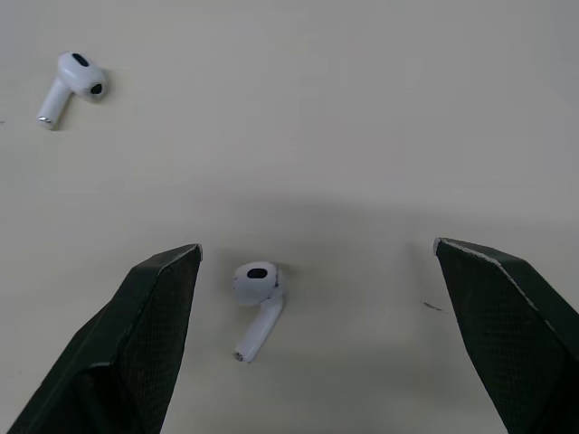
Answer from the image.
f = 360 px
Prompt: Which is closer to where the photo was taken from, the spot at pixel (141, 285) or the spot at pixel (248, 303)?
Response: The spot at pixel (141, 285).

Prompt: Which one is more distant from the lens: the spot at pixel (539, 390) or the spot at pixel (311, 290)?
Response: The spot at pixel (311, 290).

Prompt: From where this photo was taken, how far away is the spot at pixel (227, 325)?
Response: 116 mm.

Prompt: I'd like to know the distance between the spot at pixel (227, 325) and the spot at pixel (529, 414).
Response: 83 mm.

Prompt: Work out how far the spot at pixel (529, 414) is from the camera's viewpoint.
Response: 65 mm.

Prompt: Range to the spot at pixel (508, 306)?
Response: 69 mm.

